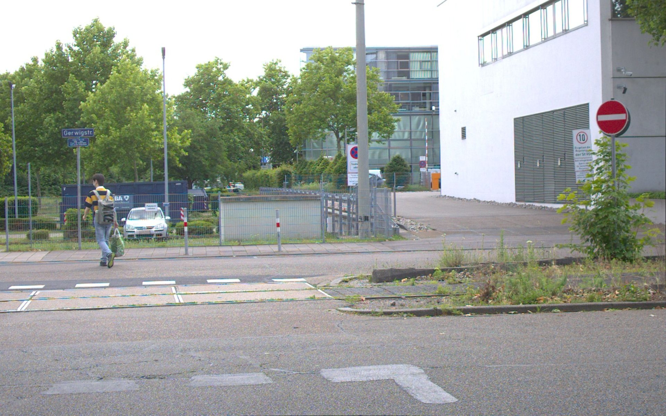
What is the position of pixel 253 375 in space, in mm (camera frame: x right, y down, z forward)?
(-600, 1329, 9243)

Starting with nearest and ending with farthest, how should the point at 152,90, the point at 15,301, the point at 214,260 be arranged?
1. the point at 15,301
2. the point at 214,260
3. the point at 152,90

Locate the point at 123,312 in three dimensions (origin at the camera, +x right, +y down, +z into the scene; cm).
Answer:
(-253, 132, 1449)

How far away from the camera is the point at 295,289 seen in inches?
674

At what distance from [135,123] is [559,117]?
3317cm

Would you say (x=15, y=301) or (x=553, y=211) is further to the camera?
(x=553, y=211)

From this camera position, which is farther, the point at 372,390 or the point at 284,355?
the point at 284,355

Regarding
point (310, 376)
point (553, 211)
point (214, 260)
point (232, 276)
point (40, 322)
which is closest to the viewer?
point (310, 376)

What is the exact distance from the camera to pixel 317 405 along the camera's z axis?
316 inches

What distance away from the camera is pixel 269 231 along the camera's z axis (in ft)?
112

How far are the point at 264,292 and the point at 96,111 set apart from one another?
2124 inches

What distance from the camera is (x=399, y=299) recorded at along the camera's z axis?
50.9 feet

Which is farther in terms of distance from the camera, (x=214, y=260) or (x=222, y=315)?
(x=214, y=260)

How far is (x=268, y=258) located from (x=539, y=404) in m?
16.6

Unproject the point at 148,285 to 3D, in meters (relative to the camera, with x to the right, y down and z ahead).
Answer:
(-2.76, 1.23, 18.04)

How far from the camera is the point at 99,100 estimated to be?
69.5 meters

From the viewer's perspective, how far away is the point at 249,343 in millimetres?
11022

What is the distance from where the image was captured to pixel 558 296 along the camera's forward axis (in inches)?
554

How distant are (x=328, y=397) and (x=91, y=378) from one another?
211cm

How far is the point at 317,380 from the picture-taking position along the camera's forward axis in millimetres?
8945

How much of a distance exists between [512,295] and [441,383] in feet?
19.2

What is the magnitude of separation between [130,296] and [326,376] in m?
7.74

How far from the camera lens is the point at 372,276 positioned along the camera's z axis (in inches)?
744
